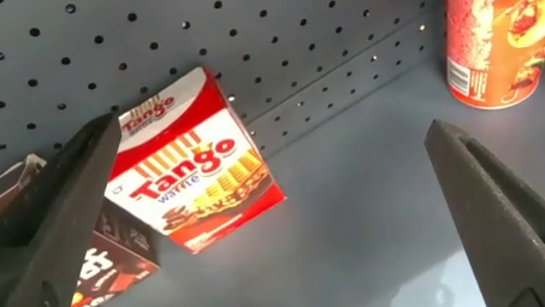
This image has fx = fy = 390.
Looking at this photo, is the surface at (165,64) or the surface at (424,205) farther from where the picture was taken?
That would be the surface at (424,205).
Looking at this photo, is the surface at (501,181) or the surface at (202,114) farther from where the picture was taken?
That would be the surface at (202,114).
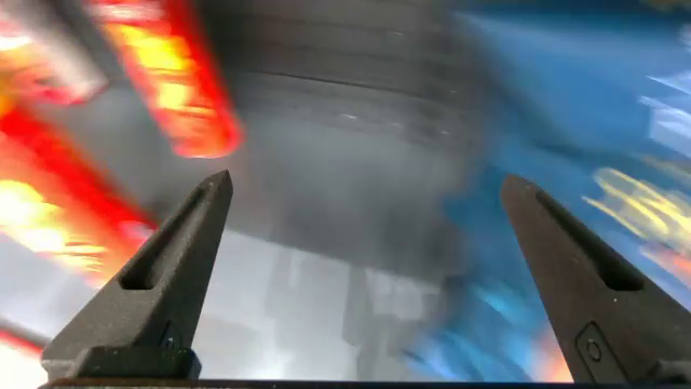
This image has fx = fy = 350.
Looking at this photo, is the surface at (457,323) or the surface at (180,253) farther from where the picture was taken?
That would be the surface at (457,323).
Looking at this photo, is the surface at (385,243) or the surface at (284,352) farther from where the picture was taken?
That would be the surface at (385,243).
